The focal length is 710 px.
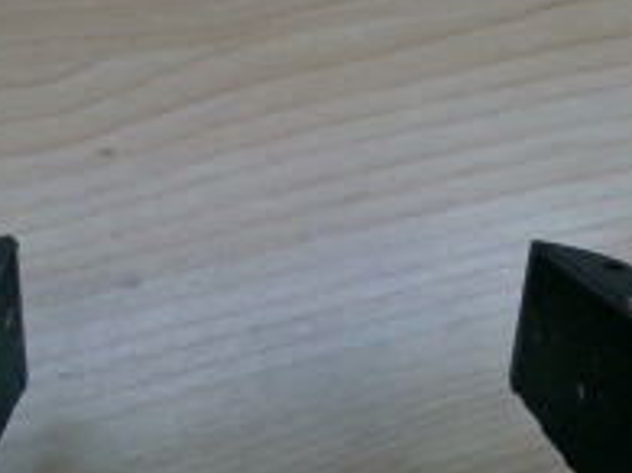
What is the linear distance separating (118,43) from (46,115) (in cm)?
2.6

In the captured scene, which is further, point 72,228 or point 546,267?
point 72,228

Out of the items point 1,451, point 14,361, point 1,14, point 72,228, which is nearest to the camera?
point 14,361

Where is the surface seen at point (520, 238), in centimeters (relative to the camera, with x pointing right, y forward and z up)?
(4.0, 14.9, 0.0)

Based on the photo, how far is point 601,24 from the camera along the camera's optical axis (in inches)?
7.46

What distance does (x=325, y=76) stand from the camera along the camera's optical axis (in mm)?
164

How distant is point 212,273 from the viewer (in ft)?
0.430

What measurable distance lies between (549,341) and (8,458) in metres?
0.082

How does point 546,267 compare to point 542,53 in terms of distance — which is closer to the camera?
point 546,267

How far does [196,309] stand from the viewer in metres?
0.127

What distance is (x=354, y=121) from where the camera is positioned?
6.20 inches

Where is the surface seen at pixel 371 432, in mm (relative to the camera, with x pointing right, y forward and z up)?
(9, 121, -33)

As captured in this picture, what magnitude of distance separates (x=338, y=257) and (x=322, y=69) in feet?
0.164

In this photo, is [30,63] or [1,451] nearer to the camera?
[1,451]

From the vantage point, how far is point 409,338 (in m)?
0.132

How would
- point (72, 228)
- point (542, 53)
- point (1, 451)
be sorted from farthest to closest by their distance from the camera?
point (542, 53)
point (72, 228)
point (1, 451)

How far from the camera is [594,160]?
0.538ft

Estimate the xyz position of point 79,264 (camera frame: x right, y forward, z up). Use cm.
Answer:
(-4.4, 12.7, -0.5)

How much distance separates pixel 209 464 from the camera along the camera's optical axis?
0.370ft

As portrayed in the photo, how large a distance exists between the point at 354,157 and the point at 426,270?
2.9 centimetres

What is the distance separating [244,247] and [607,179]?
3.18 inches

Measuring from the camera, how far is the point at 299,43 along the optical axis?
168mm

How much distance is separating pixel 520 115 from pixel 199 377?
96 millimetres
